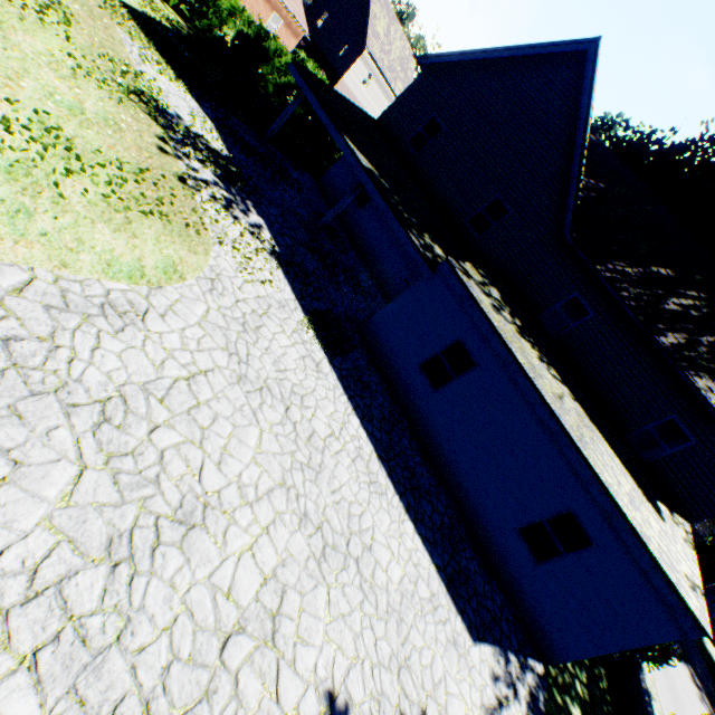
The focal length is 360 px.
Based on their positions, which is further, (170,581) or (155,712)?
(170,581)

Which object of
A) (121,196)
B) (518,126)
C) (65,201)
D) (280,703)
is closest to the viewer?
(280,703)

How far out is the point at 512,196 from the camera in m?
14.2

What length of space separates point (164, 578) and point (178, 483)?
39.6 inches

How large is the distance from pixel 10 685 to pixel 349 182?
19086 mm

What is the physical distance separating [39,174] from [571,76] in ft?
55.1

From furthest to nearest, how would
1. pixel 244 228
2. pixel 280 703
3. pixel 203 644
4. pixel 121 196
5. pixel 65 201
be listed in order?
pixel 244 228, pixel 121 196, pixel 65 201, pixel 280 703, pixel 203 644

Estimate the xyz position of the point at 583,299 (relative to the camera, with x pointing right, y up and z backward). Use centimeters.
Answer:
(816, 207, -1289)

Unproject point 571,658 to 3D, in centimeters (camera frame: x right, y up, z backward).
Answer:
(514, -724, -859)

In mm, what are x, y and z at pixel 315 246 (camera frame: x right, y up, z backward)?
(-1504, 3991, -12836)

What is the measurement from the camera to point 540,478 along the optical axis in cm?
902

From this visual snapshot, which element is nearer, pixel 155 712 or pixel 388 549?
pixel 155 712

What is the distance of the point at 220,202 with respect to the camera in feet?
30.0

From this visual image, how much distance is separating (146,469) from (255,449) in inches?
64.3

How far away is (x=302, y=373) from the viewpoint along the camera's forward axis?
7652 millimetres

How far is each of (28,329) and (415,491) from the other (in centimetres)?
765

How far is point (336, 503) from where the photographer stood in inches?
245

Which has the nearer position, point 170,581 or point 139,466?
point 170,581

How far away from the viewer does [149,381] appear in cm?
478

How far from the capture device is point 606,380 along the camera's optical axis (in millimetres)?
12508

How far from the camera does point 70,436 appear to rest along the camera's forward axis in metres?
3.73

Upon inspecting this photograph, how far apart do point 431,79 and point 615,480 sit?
17.2 metres

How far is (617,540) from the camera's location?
26.9 ft
